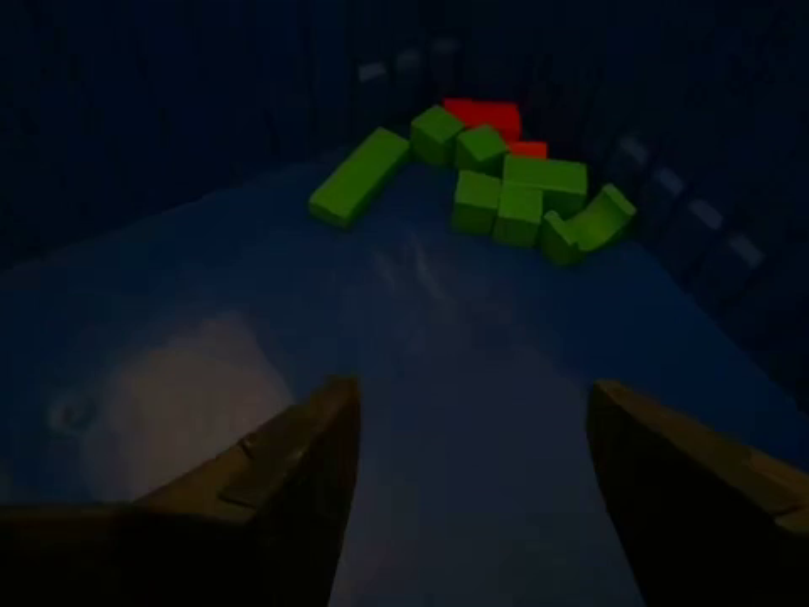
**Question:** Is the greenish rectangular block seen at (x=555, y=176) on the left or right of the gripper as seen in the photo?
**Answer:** right

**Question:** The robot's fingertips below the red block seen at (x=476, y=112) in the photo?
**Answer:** yes

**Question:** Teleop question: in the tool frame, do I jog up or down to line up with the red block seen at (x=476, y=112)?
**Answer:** up

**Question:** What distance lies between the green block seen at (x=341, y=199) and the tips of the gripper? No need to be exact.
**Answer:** approximately 290 mm

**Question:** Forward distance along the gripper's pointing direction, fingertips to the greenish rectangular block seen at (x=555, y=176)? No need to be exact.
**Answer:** approximately 302 mm

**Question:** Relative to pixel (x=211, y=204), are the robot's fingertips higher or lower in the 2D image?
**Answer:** lower

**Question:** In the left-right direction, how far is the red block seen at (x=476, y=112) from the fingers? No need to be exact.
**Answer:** 34 mm right

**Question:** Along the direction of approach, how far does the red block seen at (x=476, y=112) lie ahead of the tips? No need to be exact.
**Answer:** approximately 363 mm

